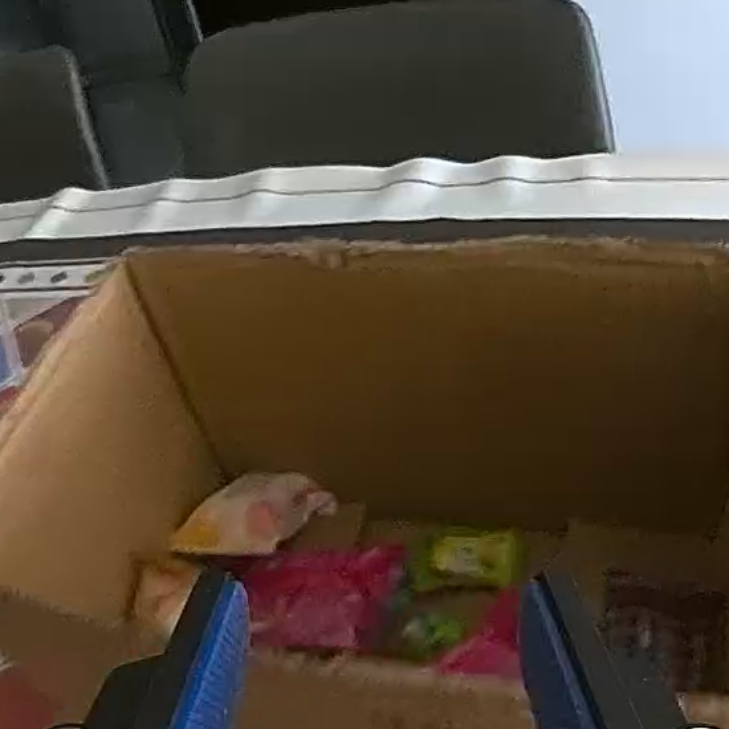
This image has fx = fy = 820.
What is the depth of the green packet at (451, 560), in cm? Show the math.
Actual size ≈ 4.6 cm
Edge pixels: (408, 562), (520, 558)
Size in pixels = √((520 − 408)² + (562 − 558)²) = 112 px
Distance from the camera = focal length × actual size / size in pixels = 820 × 4.6 / 112 = 33.7 cm
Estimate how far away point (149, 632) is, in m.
0.169
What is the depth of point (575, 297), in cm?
25.2
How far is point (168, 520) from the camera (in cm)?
32.5
